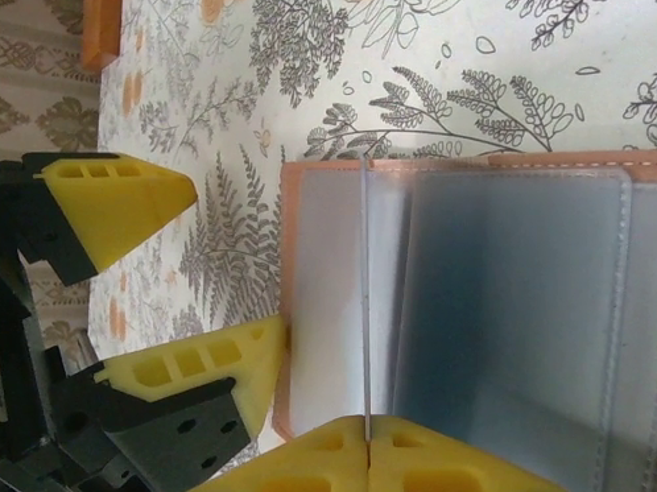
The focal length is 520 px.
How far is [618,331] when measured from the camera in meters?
0.086

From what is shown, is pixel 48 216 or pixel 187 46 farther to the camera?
pixel 187 46

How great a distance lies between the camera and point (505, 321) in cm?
10.6

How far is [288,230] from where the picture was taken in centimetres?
18.9

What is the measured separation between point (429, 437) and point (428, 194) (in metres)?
0.062

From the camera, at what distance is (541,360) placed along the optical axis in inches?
3.91

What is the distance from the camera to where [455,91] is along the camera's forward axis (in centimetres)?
12.8

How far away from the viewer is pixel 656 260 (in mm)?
80

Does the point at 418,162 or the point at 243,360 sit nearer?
the point at 418,162

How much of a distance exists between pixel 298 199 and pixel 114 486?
4.22 inches

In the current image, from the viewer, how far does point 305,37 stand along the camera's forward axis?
0.194m

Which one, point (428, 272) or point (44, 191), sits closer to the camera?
point (428, 272)

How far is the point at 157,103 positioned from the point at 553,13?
32.3cm

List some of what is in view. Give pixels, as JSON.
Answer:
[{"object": "credit card", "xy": [366, 286]}]

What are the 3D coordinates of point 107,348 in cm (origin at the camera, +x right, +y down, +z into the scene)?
(-21.8, 10.2, 52.1)

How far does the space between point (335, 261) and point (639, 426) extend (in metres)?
0.095

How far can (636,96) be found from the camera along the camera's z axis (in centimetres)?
9.0

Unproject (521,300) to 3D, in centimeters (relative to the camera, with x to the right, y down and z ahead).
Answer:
(3.9, 1.1, 10.3)
